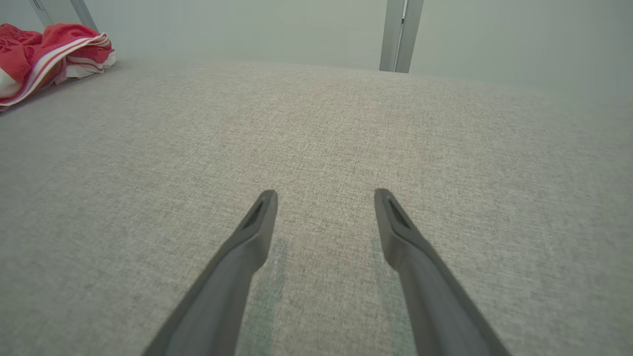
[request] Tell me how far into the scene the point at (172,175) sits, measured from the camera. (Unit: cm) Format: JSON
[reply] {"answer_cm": 15.8}
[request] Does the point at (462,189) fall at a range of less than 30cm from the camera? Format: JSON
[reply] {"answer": true}
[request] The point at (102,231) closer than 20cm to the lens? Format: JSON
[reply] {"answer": true}
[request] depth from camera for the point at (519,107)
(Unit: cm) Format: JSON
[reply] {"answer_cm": 21.3}
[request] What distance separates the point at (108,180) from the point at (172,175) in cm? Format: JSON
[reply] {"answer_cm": 4.4}
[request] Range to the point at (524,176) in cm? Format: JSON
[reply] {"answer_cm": 14.7}
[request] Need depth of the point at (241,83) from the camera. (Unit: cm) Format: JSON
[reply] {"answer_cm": 27.1}
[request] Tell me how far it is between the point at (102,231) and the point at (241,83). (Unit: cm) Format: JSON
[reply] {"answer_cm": 19.8}
